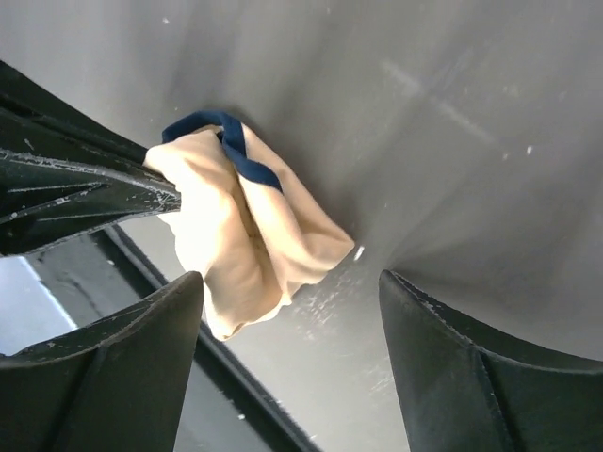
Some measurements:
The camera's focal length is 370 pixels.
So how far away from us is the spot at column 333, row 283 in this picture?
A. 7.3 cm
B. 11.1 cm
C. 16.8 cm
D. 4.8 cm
C.
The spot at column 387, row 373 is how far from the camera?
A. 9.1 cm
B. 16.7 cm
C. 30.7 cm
B.
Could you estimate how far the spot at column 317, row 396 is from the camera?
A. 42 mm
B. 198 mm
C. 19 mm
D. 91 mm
B.
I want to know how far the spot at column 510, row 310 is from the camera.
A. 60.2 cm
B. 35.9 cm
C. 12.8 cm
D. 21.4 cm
C.
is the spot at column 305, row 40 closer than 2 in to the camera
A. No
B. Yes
A.
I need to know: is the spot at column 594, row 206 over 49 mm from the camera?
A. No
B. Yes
B.
